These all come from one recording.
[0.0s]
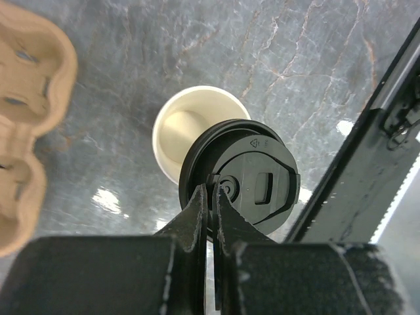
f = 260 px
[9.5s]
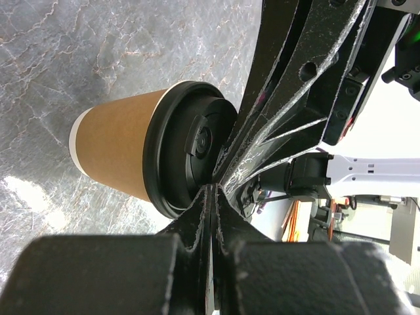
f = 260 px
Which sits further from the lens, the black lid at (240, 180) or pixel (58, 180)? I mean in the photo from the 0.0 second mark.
pixel (58, 180)
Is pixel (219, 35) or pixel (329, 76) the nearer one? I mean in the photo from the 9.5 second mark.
pixel (329, 76)
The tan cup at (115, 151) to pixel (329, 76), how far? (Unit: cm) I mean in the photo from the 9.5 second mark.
12.9 centimetres
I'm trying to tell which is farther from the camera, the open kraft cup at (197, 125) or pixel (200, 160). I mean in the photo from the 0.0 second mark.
the open kraft cup at (197, 125)
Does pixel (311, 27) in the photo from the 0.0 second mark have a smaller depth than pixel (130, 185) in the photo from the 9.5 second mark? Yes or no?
no
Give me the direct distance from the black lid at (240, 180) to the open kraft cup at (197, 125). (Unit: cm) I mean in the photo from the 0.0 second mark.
15.9 centimetres
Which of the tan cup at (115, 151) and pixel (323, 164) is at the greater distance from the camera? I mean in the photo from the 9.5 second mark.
pixel (323, 164)
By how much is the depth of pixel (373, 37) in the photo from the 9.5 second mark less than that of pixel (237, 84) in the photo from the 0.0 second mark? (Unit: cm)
18.3 centimetres
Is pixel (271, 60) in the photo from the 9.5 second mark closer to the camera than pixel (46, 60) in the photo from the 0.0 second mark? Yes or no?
yes
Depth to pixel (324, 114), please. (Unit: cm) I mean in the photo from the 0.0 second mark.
36.0 centimetres
